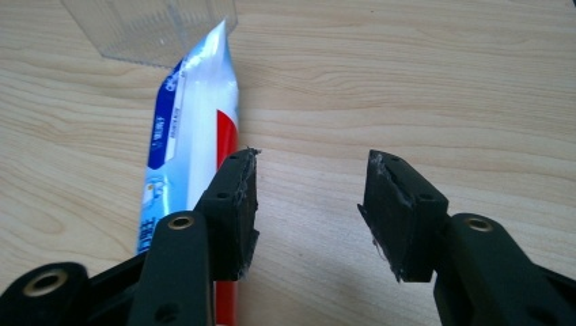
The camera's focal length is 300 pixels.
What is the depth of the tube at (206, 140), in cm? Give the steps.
True span ≈ 4.1 cm
Edges: (152, 132), (237, 145)
Span in pixels = √((237 - 152)² + (145 - 132)²) = 86 px
Depth = focal length · true span / span in pixels = 300 · 4.1 / 86 = 14.3 cm
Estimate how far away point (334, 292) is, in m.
0.127
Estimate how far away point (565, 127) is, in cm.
16.9
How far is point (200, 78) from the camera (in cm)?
16.9
